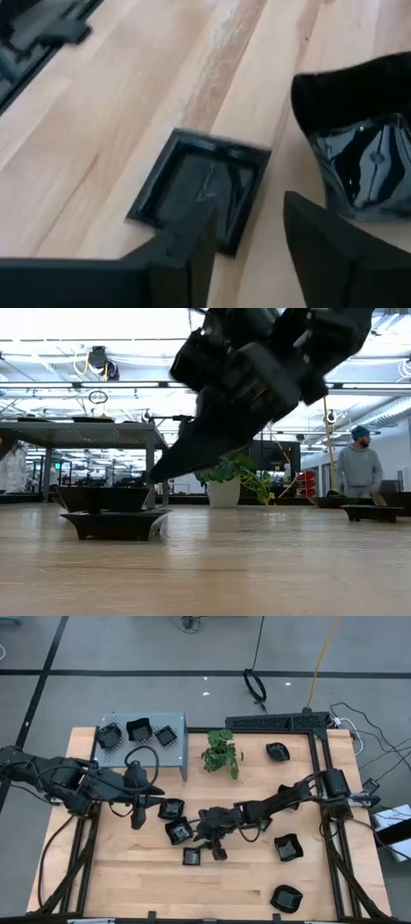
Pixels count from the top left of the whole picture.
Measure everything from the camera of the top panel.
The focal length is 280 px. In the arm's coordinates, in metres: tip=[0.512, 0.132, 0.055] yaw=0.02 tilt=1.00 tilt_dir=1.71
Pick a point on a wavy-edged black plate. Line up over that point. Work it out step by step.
Wavy-edged black plate: pixel (391, 162)
Spot straight below the gripper: (255, 240)
Offset right in the picture ≈ 0.077 m
Offset up in the picture ≈ 0.036 m
Picture right, in the arm's axes = (cos(yaw), sin(yaw)) = (cos(0.02), sin(0.02)) = (1.000, 0.020)
Picture up, in the arm's axes = (-sin(yaw), cos(yaw)) = (-0.020, 1.000)
Move = offset right * picture right + offset up * picture up = 0.077 * (1.000, 0.020) + 0.036 * (-0.020, 1.000) = (0.076, 0.038) m
New position = tip + move = (0.512, 0.132) + (0.076, 0.038) = (0.588, 0.170) m
Distance to move = sqrt(0.076^2 + 0.038^2) = 0.085 m
Lined up before the move (within 0.02 m)? 0.085 >= 0.02, so no
